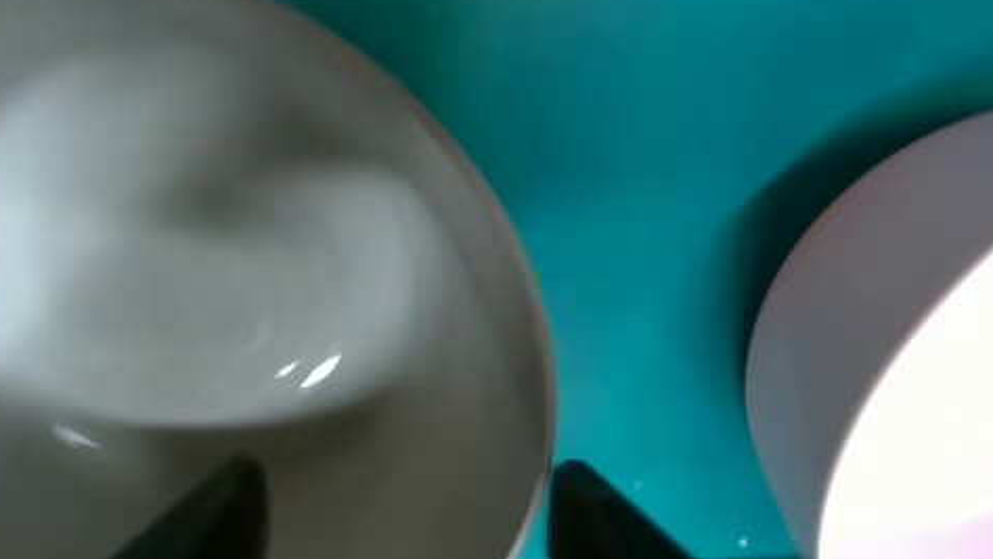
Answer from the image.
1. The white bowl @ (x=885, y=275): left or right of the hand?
Right
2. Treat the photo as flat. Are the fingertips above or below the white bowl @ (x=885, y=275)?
Below
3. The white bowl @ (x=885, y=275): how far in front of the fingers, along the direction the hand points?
2 centimeters
